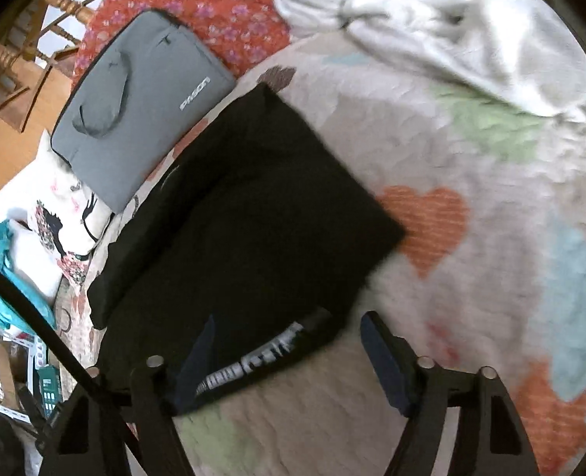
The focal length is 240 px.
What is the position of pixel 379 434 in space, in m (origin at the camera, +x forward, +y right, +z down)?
(0.089, 0.047, 0.104)

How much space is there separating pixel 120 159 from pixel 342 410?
0.52 meters

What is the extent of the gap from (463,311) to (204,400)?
0.626ft

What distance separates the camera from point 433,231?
121 mm

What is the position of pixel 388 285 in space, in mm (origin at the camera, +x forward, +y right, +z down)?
(126, 54, 27)

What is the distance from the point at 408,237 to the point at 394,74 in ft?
0.54

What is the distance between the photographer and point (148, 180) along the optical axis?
385mm

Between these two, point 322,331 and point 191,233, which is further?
point 191,233

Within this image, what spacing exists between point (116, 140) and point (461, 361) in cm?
56.0

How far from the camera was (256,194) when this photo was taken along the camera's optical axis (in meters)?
0.19

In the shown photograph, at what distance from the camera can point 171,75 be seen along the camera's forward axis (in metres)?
0.30

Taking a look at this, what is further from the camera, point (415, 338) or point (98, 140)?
point (98, 140)

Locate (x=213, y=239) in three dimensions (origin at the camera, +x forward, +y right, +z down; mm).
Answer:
(194, -67, 1)

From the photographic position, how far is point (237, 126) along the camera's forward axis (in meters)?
0.22

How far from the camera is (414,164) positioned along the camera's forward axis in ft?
0.46

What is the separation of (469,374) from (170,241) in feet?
0.87

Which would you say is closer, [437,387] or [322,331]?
[437,387]

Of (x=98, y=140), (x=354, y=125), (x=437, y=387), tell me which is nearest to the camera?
(x=437, y=387)

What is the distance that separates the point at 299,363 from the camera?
13.1 cm

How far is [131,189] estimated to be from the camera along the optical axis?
1.311 ft

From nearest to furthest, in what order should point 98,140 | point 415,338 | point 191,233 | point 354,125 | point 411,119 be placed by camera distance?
point 415,338 → point 411,119 → point 354,125 → point 191,233 → point 98,140

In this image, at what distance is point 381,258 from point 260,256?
0.270 feet

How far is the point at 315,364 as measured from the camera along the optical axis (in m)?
0.13
